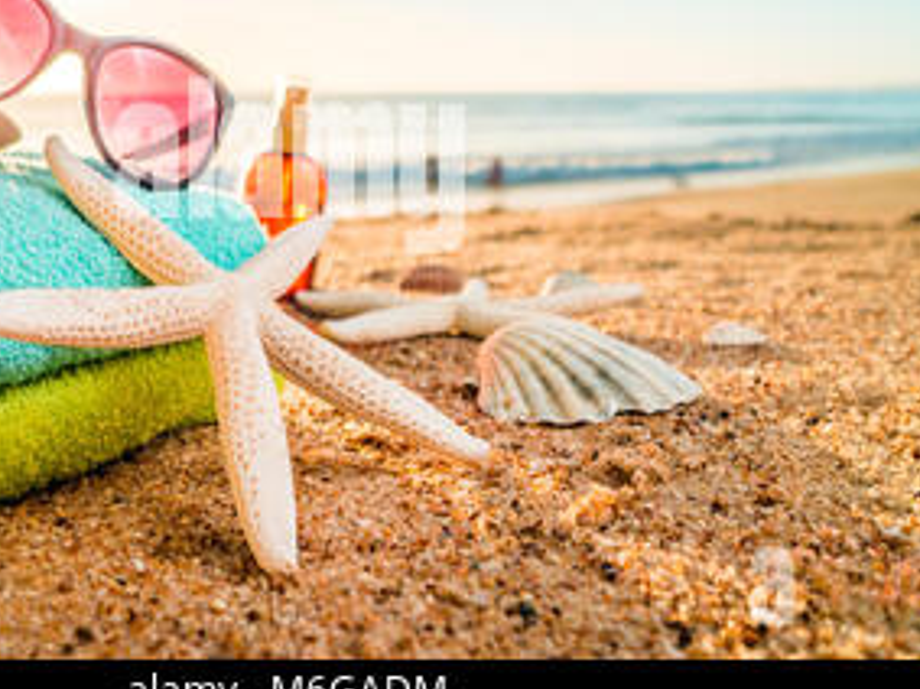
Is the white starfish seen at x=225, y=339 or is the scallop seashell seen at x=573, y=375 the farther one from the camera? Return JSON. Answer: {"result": "scallop seashell"}
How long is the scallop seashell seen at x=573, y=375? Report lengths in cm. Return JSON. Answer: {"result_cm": 8.9}
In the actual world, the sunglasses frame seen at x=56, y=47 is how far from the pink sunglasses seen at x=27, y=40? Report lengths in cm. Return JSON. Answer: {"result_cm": 1.1}
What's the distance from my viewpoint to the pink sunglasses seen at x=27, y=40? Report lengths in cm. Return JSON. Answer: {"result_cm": 46.2}
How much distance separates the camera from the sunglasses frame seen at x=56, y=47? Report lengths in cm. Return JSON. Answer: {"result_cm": 46.2}
